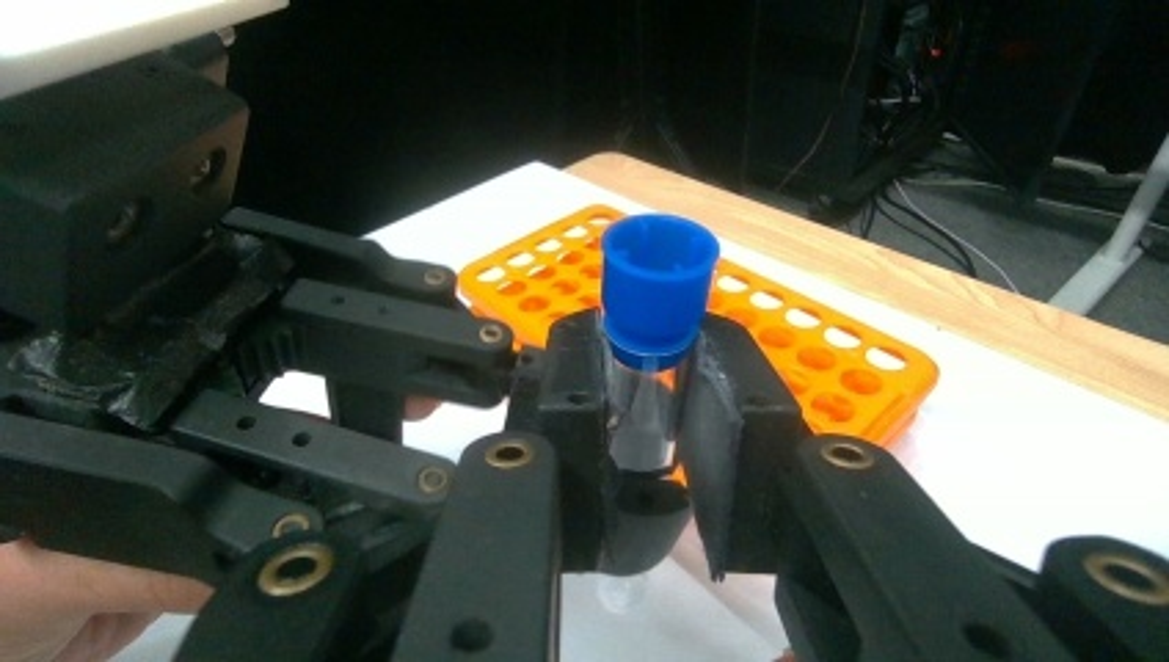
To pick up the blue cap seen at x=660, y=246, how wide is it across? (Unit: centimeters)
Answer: 1.4 centimeters
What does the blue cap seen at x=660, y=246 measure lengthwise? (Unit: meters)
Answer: 0.021 meters
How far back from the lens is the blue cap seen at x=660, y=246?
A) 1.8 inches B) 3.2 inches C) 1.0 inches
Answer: B)
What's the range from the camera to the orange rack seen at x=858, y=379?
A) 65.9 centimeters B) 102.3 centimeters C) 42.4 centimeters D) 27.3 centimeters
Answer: D)
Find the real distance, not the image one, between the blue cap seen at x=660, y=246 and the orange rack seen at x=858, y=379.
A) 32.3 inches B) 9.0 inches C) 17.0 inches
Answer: B)
